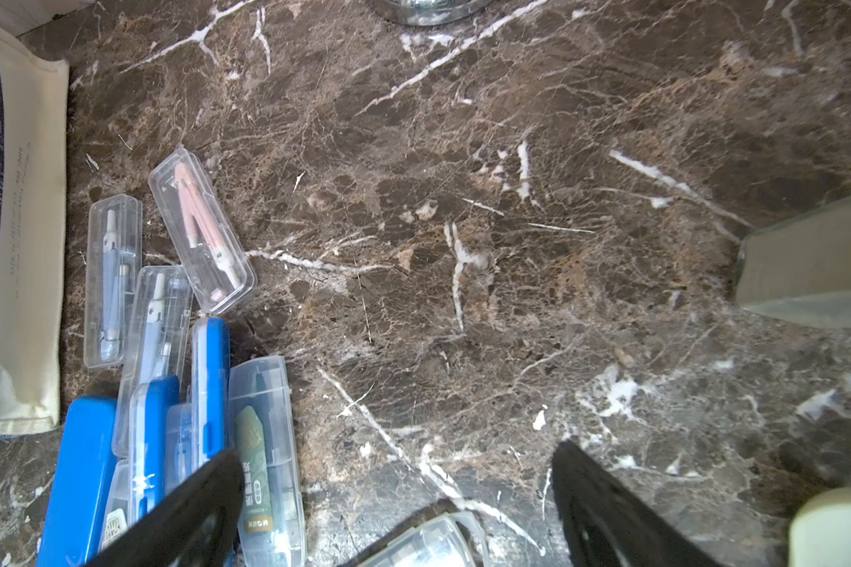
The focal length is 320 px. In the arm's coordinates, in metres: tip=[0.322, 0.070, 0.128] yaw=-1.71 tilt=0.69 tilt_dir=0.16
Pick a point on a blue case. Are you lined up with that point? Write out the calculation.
Blue case: pixel (86, 461)
Where the gripper would land if it went straight down: (439, 401)
Error right in the image ~ -0.272 m
Error up in the image ~ -0.051 m
Image right, in the arm's axes = (cos(yaw), sin(yaw)) = (cos(-1.71), sin(-1.71)) = (-0.139, -0.990)
Image up, in the arm's axes = (-sin(yaw), cos(yaw)) = (0.990, -0.139)
Move = error right * image right + error up * image up = -0.272 * (-0.139, -0.990) + (-0.051) * (0.990, -0.139) = (-0.013, 0.276) m
New position = tip + move = (0.322, 0.070) + (-0.013, 0.276) = (0.309, 0.346) m
Length of the move = sqrt((-0.013)**2 + 0.276**2) = 0.276 m
Lined up (within 0.02 m)? 0.276 >= 0.02, so no
